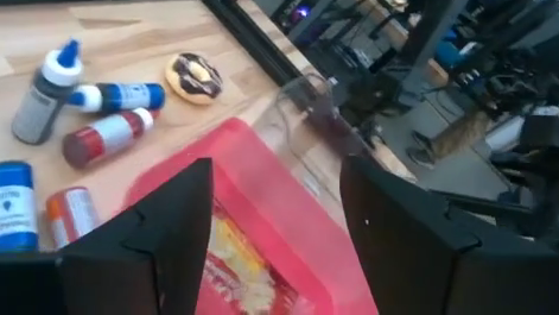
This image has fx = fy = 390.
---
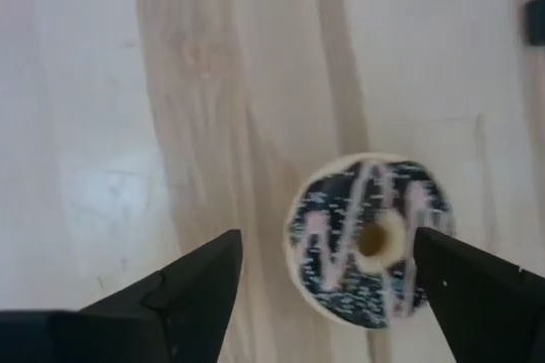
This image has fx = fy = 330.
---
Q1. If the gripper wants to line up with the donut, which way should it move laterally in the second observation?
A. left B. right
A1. B

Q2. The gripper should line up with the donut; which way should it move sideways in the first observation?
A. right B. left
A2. B

